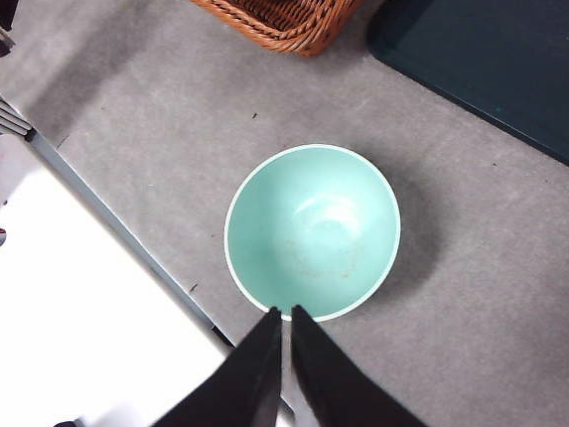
Input: Does the surface at 170,136 fall at a range of less than 66 cm from the camera? Format: JSON
Output: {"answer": true}
Input: Does the surface at 6,409 fall at a range of less than 23 cm from the camera? Format: JSON
Output: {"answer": false}
Input: Does the surface at 557,67 fall at a range of less than 70 cm from the camera? Format: JSON
Output: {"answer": true}
Input: Does the surface at 79,143 fall at a range of less than 19 cm from the camera? Format: JSON
Output: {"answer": false}
